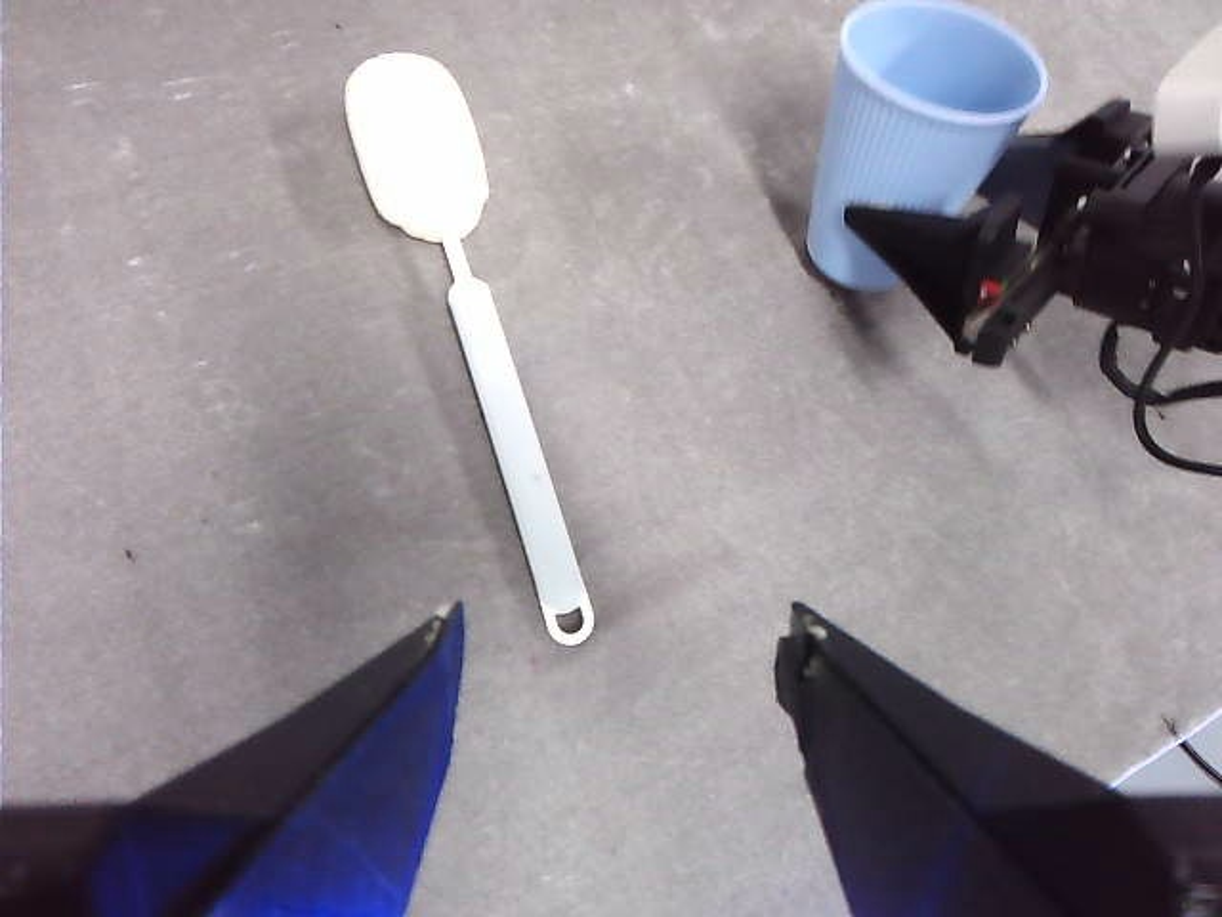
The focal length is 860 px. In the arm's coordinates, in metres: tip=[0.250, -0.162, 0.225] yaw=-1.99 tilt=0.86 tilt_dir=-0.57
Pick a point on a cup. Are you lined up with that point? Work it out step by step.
Cup: pixel (917, 132)
Where the gripper would land, going straight down: (528, 807)
Offset right in the image: about 0.133 m
Offset up in the image: about 0.238 m
Image right, in the arm's axes = (cos(yaw), sin(yaw)) = (cos(-1.99), sin(-1.99)) = (-0.407, -0.913)
Image up, in the arm's axes = (-sin(yaw), cos(yaw)) = (0.913, -0.407)
Move = offset right * image right + offset up * image up = 0.133 * (-0.407, -0.913) + 0.238 * (0.913, -0.407) = (0.163, -0.218) m
Target = tip + move = (0.250, -0.162) + (0.163, -0.218) = (0.413, -0.380) m
Length of the move = sqrt(0.163^2 + (-0.218)^2) = 0.272 m
Lined up (within 0.02 m)? 0.272 >= 0.02, so no
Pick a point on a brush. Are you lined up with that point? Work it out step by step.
Brush: pixel (508, 411)
Where the gripper would land, going straight down: (528, 807)
Offset right in the image: about -0.018 m
Offset up in the image: about 0.154 m
Image right, in the arm's axes = (cos(yaw), sin(yaw)) = (cos(-1.99), sin(-1.99)) = (-0.407, -0.913)
Image up, in the arm's axes = (-sin(yaw), cos(yaw)) = (0.913, -0.407)
Move = offset right * image right + offset up * image up = -0.018 * (-0.407, -0.913) + 0.154 * (0.913, -0.407) = (0.148, -0.046) m
Target = tip + move = (0.250, -0.162) + (0.148, -0.046) = (0.398, -0.208) m
Length of the move = sqrt(0.148^2 + (-0.046)^2) = 0.155 m
Lined up (within 0.02 m)? 0.155 >= 0.02, so no
